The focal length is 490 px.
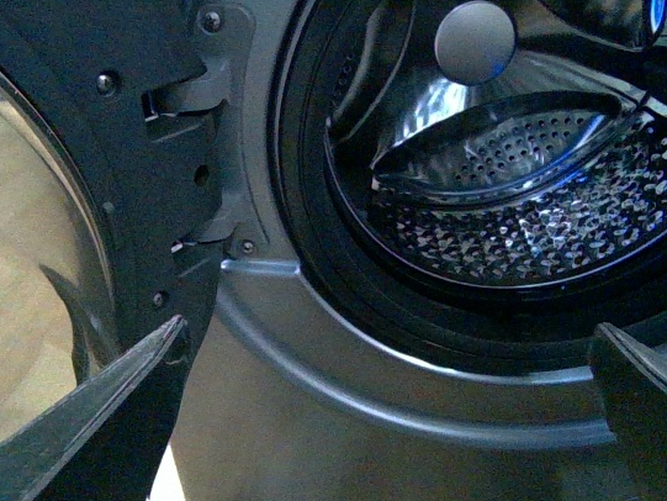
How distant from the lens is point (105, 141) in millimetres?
215

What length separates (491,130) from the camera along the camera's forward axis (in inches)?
30.10

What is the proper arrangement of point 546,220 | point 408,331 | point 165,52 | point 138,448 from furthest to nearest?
point 546,220, point 408,331, point 165,52, point 138,448

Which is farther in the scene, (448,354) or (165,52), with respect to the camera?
(448,354)

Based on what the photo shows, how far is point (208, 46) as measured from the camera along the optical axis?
0.27 m

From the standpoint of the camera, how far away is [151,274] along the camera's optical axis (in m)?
0.26

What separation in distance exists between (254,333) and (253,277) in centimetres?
5.2

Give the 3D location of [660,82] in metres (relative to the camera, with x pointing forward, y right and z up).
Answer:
(0.643, 0.437, 0.225)

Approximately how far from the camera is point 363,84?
28.26 inches

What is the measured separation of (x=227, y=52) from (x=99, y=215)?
117 mm

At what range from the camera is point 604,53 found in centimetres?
67.8

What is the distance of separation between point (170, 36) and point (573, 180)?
63.9 cm

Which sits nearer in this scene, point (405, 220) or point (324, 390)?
point (324, 390)

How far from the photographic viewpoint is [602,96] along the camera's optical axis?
0.71m

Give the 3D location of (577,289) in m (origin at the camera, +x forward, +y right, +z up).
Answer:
(0.457, 0.229, -0.036)

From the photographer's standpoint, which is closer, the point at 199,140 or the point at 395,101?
the point at 199,140

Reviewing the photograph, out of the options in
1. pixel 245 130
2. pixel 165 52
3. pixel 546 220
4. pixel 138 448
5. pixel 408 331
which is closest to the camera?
pixel 138 448

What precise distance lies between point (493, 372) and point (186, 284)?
0.26 meters

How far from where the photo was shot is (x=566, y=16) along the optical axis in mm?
648

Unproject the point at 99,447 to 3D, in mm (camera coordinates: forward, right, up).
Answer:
(70, -33, -28)

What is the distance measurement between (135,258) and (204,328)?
0.314ft

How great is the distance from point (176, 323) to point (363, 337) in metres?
0.30

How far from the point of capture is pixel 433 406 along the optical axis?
42.4cm
